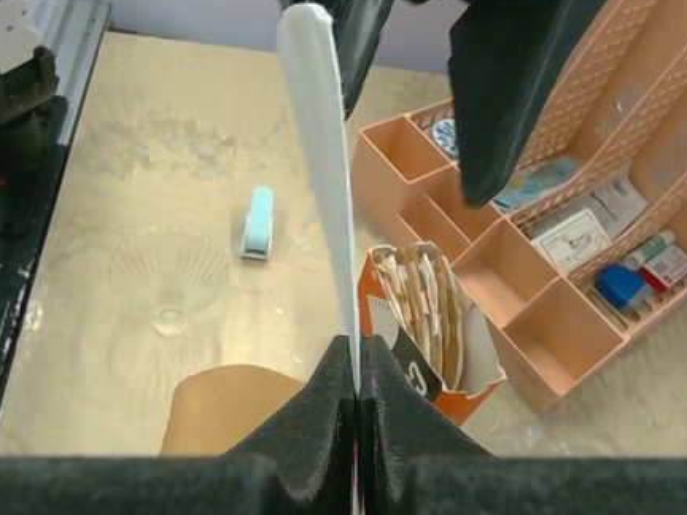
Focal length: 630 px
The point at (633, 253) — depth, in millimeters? 716 mm
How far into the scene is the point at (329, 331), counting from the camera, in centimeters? 60.2 cm
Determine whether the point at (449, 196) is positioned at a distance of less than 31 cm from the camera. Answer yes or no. No
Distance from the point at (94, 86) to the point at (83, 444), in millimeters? 442 mm
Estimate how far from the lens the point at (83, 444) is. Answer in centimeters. 49.9 cm
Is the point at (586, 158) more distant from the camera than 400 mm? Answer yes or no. Yes
